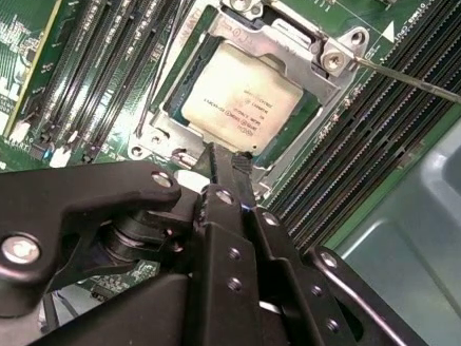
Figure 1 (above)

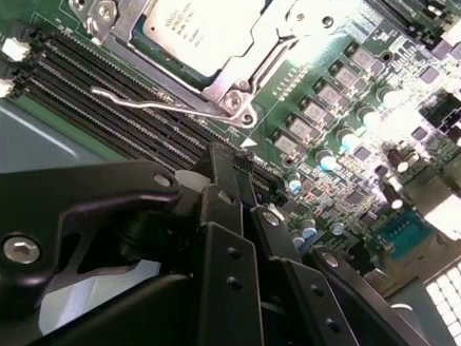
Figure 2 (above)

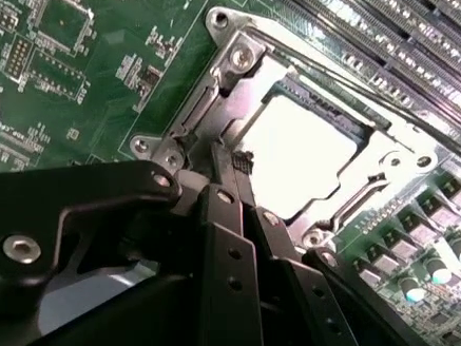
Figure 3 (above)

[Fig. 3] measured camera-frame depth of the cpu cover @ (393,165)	16.4 cm
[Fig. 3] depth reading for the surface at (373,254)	18.8 cm
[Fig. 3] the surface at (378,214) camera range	18.1 cm
